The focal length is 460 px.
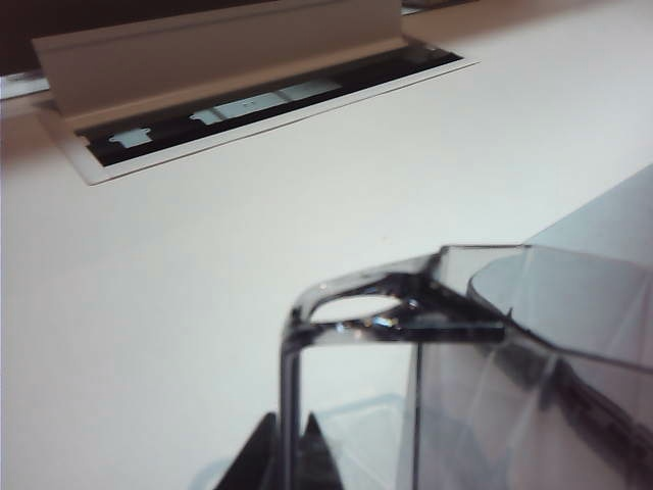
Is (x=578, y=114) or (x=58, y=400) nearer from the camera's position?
(x=58, y=400)

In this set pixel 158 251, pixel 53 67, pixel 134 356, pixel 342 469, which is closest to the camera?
pixel 342 469

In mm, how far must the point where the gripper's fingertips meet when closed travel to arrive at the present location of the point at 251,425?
92

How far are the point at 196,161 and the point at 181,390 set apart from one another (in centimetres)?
17.4

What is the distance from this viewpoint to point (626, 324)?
207mm

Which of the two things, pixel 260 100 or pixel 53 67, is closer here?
pixel 53 67

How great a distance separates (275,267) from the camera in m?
0.243

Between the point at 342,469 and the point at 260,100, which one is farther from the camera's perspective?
the point at 260,100

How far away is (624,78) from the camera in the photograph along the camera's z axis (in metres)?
0.473

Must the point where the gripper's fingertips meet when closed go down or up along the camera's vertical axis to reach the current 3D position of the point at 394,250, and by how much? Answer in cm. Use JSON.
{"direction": "up", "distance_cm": 3.5}

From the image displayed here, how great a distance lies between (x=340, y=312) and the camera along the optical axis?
0.223 m

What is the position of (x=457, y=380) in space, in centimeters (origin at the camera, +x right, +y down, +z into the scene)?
(5.2, 5.7, 19.7)

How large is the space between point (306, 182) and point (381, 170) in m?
0.054

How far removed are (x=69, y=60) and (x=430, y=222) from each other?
284 millimetres

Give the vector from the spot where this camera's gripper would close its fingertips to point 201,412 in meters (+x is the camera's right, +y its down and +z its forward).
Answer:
(-0.043, 0.027, 0.087)

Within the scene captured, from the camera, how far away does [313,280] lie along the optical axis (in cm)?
23.8

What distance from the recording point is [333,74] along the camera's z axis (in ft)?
1.455

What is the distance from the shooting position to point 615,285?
223mm

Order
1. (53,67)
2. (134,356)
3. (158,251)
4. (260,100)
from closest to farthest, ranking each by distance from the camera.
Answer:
(134,356)
(158,251)
(53,67)
(260,100)

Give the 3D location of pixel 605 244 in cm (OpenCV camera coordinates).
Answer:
(13.9, -0.1, 23.9)

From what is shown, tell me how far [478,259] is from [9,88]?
37.0 cm

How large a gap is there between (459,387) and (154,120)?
29.3 cm

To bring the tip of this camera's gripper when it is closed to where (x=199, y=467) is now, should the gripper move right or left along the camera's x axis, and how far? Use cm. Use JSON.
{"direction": "left", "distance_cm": 3.9}

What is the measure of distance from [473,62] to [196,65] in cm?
27.8

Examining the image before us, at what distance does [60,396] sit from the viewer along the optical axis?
183mm

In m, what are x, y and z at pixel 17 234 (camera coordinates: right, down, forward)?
(-0.171, -0.006, 0.251)

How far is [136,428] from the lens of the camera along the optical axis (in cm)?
17.5
